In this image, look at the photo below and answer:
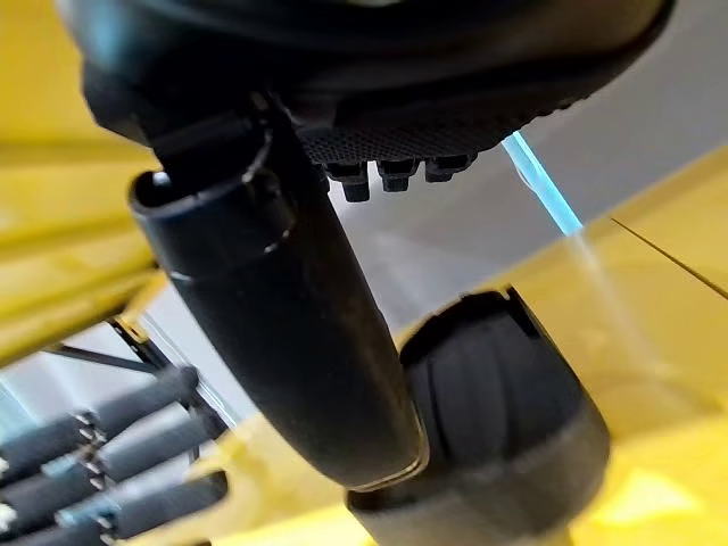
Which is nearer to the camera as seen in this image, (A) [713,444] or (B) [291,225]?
(B) [291,225]

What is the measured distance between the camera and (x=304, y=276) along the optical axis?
5.7cm

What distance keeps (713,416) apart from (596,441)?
0.047m

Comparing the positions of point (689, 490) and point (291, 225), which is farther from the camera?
point (689, 490)

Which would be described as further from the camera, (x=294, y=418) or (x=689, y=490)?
(x=689, y=490)

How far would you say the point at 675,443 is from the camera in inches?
5.41

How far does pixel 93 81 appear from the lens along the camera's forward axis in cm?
4.9

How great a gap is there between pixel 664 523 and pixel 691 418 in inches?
1.93

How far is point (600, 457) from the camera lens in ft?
0.470

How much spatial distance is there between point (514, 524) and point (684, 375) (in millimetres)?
108

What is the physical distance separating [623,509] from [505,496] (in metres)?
0.044

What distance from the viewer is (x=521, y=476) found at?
0.451 feet

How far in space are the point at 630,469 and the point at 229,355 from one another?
0.166m

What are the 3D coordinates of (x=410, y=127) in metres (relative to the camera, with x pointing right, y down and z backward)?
(0.009, -0.029, -0.063)

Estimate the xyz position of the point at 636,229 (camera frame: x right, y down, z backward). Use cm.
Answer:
(25.5, -5.1, -32.2)

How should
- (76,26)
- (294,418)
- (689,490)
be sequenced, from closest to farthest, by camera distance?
(76,26)
(294,418)
(689,490)

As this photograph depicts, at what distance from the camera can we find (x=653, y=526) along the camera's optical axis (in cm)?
12.1

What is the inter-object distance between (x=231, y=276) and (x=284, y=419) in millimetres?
34

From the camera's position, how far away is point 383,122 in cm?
6.1

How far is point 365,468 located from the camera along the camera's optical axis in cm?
8.5

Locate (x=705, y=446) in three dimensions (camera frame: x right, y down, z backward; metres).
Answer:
(0.132, 0.063, -0.131)

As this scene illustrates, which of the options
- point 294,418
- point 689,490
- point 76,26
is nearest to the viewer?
point 76,26

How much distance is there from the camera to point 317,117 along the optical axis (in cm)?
5.7
